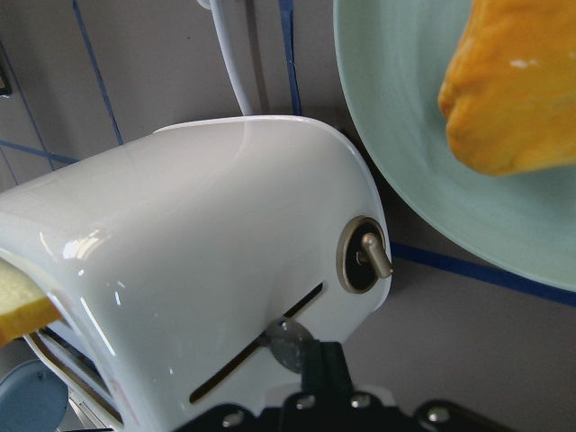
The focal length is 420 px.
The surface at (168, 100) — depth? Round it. 13 in from the camera.
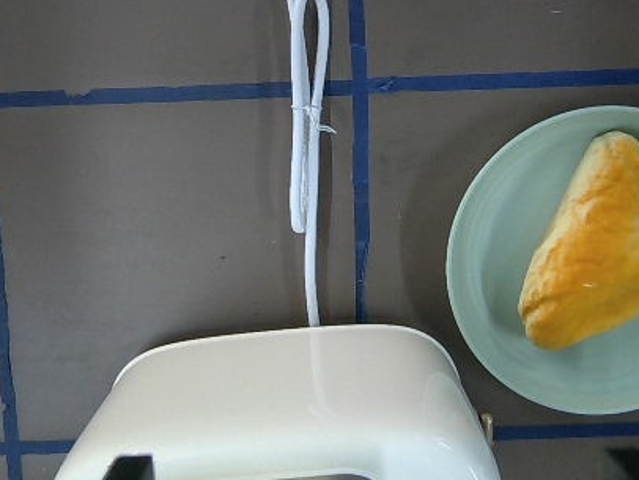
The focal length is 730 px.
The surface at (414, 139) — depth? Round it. 19 in from the camera.
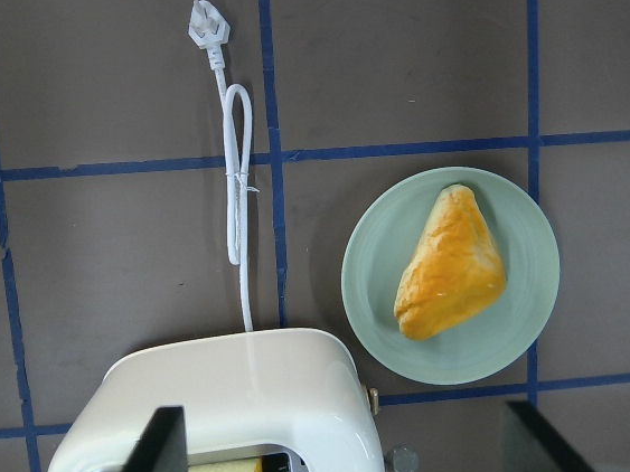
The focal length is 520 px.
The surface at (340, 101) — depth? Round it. 18 in from the camera.
